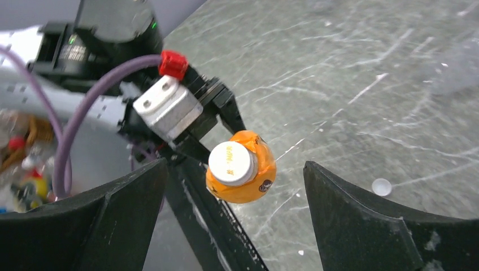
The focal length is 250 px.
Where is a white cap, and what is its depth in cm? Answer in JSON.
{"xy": [231, 161], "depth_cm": 17.6}
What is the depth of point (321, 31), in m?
0.572
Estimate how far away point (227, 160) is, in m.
0.176
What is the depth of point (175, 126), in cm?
19.7
